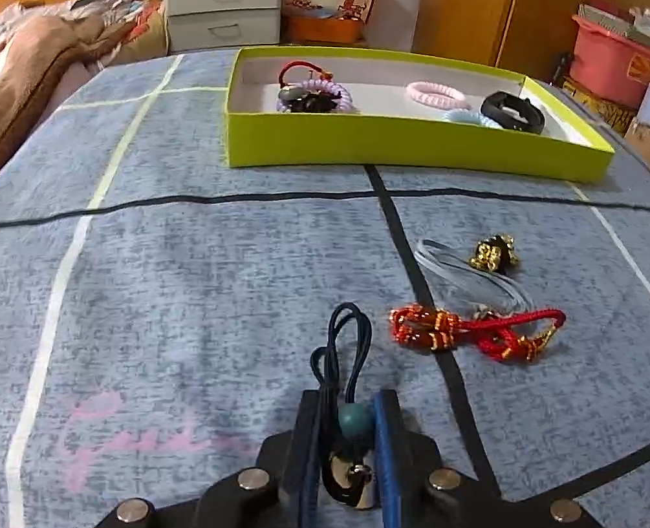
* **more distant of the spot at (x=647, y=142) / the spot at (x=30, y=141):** the spot at (x=647, y=142)
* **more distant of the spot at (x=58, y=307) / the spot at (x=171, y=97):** the spot at (x=171, y=97)
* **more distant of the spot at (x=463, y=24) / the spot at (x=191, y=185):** the spot at (x=463, y=24)
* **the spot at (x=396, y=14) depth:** 154.3 cm
